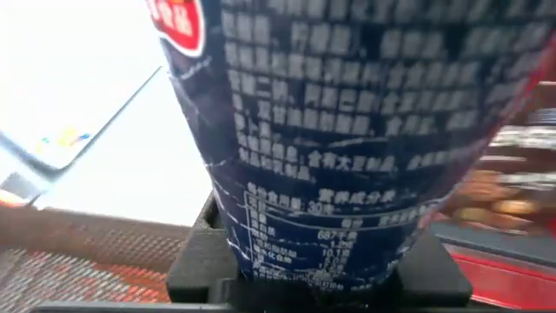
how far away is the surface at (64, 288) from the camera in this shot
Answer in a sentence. The surface at (64, 288) sits 0.373 meters from the camera.
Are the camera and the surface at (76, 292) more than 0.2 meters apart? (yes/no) Yes
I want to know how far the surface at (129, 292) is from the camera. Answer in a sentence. The picture puts the surface at (129, 292) at a depth of 0.364 meters.
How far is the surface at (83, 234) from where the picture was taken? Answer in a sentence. The distance between the lens and the surface at (83, 234) is 0.360 meters.
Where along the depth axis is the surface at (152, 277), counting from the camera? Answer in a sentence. The surface at (152, 277) lies at roughly 0.372 meters from the camera.
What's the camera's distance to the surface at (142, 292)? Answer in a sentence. The depth of the surface at (142, 292) is 0.363 meters.
